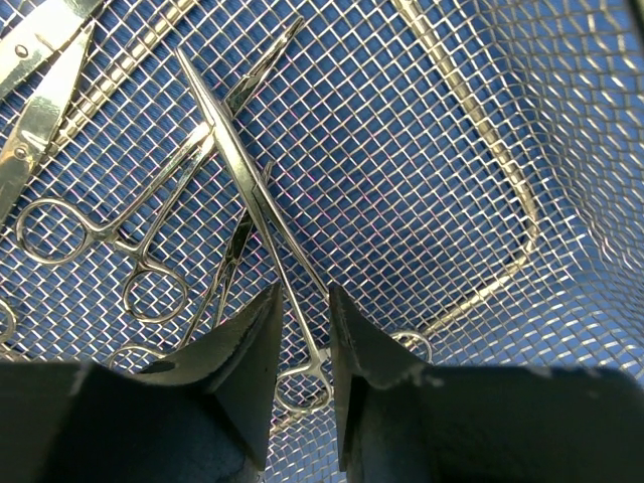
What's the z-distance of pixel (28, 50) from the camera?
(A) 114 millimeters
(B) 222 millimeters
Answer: (A)
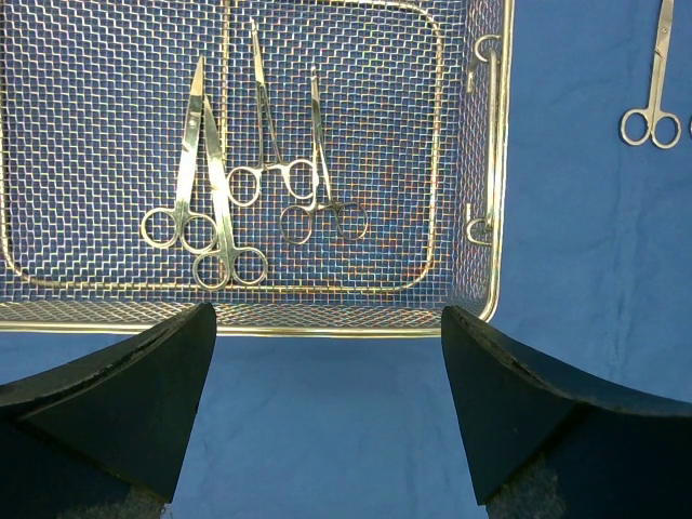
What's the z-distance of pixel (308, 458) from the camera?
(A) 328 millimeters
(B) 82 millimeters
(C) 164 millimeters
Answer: (A)
